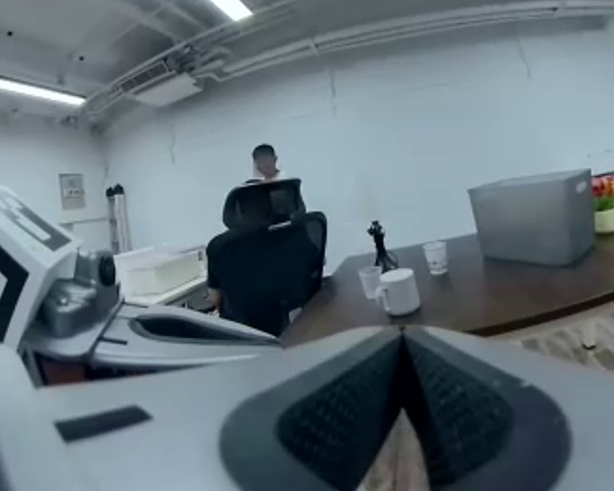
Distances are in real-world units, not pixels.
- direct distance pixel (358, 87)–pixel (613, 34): 3.4m.
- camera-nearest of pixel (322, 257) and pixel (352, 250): Pixel (322, 257).
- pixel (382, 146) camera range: 3.0m.
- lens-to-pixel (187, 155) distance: 4.1m.
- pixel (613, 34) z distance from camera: 1.5m.
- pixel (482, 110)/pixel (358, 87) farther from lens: Pixel (358, 87).
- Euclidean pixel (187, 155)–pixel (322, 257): 3.5m.
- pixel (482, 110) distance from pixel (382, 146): 1.3m.
